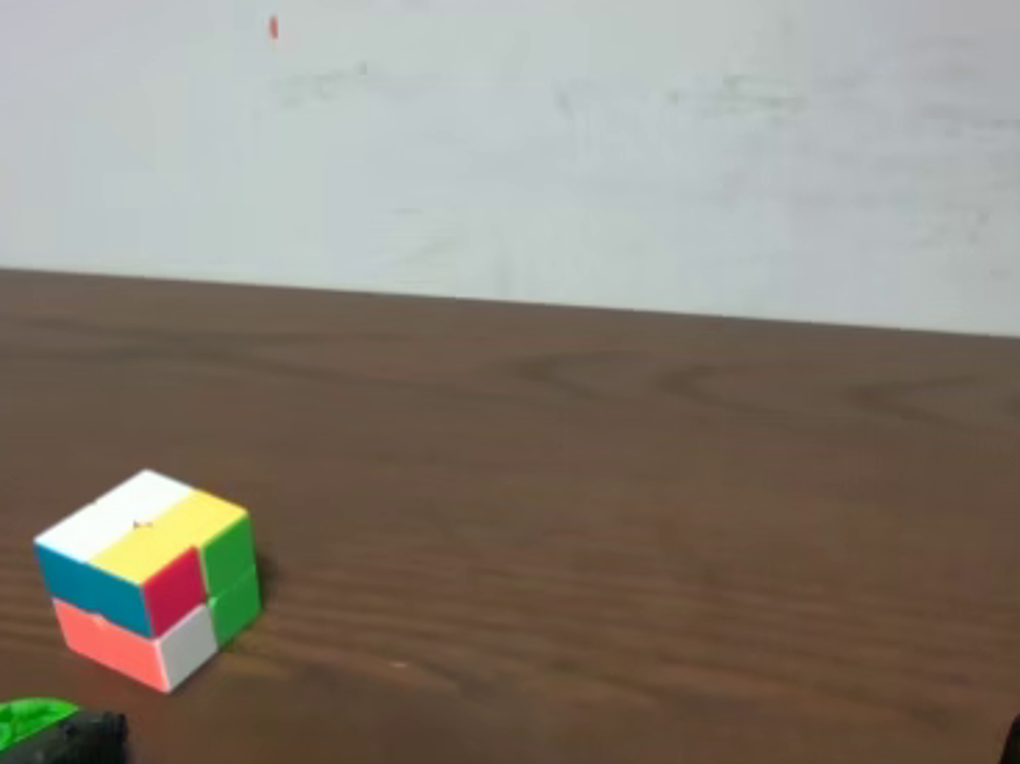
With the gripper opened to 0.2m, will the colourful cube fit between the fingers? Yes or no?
yes

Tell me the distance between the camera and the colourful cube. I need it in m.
0.292m

